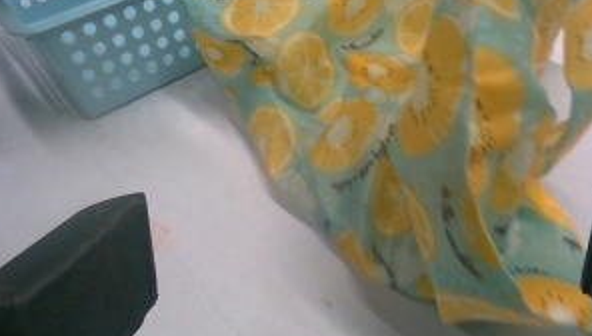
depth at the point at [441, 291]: 6 inches
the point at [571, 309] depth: 7 inches
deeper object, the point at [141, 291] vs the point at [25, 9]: The point at [25, 9]
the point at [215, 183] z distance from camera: 11 inches
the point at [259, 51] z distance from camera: 11 inches
